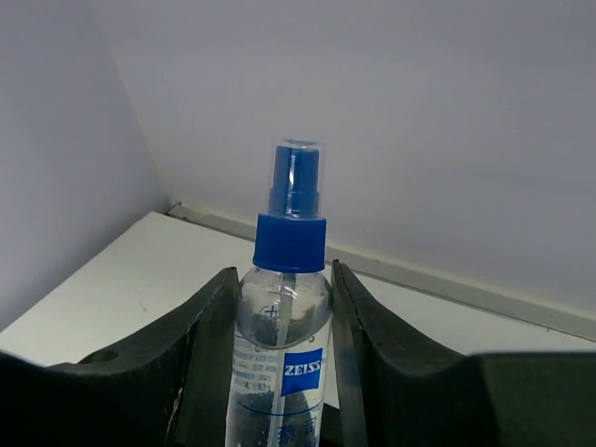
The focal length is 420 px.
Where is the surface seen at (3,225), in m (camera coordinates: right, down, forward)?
(-0.313, 0.002, 0.444)

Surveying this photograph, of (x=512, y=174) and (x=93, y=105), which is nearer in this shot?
(x=512, y=174)

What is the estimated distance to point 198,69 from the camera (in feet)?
1.463

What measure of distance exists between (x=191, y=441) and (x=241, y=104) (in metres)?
0.401

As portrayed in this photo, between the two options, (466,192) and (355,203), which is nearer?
(466,192)

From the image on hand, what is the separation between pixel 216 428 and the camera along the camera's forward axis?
0.105 m

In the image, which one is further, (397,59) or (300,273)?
(397,59)

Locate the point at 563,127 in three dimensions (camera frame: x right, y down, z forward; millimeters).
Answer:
(190, -69, 297)

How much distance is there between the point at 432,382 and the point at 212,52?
43.6 centimetres

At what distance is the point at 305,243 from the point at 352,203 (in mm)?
326

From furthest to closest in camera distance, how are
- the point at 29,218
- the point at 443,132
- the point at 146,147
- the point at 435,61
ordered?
the point at 146,147 → the point at 29,218 → the point at 443,132 → the point at 435,61

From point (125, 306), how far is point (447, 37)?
0.396 metres

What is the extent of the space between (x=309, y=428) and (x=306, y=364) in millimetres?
23

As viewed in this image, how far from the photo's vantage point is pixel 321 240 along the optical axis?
12.8 centimetres

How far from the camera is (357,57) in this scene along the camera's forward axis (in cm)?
34.6

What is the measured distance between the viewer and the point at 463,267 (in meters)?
0.417

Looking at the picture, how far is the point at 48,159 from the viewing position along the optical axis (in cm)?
47.0

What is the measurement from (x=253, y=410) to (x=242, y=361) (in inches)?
0.59

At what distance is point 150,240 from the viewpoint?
53.7cm

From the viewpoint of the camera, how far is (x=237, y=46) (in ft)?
1.321

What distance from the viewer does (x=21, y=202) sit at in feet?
1.493

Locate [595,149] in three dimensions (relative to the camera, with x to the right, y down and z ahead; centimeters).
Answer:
(21.1, -5.2, 29.5)

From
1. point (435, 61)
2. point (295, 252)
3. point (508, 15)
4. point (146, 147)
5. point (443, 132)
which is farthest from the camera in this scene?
point (146, 147)
